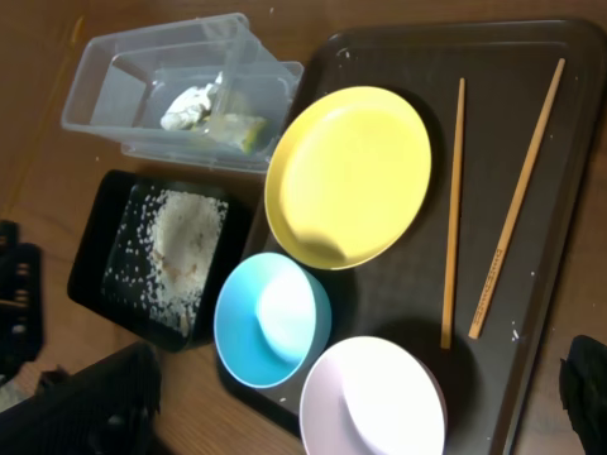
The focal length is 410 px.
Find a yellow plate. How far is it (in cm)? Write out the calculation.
Location: (350, 162)
Edges: (294, 257), (401, 97)
Size in the image = sqrt((401 - 294)**2 + (257 - 97)**2) = 192 px
Actual size ~ 18.4 cm
Distance = focal length * actual size / size in the image = 410 * 18.4 / 192 = 39.3 cm
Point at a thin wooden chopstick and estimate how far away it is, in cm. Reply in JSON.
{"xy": [522, 185], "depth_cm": 32.4}
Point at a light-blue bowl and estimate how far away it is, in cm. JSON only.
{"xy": [272, 311], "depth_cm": 41.9}
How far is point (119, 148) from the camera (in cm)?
64.3
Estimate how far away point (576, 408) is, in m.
0.091
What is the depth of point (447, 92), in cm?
37.9
